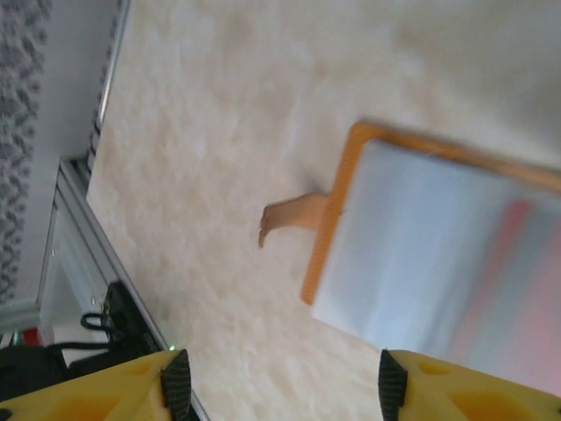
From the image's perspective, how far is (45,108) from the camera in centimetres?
47.2

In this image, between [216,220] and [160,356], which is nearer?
[160,356]

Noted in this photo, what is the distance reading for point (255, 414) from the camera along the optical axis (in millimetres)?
271

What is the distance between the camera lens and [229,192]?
279 mm

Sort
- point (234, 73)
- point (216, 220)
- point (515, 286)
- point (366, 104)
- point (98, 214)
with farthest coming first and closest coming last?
point (98, 214)
point (216, 220)
point (234, 73)
point (366, 104)
point (515, 286)

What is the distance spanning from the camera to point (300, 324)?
0.237 metres

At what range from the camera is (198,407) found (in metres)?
0.322

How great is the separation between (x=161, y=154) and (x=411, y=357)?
0.994 feet

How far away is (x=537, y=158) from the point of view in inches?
5.82

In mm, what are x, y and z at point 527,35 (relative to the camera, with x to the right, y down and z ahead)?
(95, -67, 149)

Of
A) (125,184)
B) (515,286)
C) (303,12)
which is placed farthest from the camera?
(125,184)

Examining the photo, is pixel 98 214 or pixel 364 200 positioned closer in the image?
pixel 364 200

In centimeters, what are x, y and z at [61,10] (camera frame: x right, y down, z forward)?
(-23.7, -21.7, 42.2)

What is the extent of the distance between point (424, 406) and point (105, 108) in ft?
1.485

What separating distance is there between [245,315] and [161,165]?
156 mm

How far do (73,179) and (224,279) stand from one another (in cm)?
32.9

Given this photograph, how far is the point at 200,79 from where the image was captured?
29.6 centimetres

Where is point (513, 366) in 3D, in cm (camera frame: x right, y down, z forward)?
(9.6, 6.4, 15.4)

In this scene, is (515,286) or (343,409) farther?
(343,409)

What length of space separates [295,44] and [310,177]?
0.258 feet

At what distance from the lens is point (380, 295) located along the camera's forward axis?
198 mm

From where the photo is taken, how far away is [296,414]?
0.243 m

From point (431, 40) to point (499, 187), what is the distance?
73 mm
